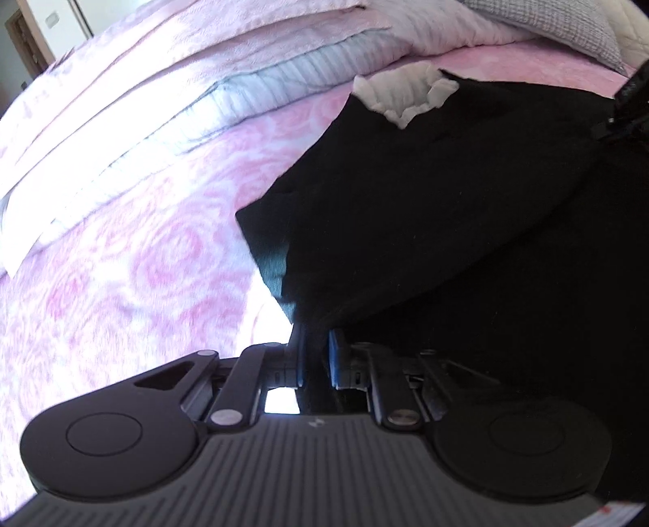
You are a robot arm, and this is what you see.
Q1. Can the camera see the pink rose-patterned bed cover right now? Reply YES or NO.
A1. YES

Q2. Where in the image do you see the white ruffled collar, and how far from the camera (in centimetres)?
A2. x=401, y=95, 29.7 centimetres

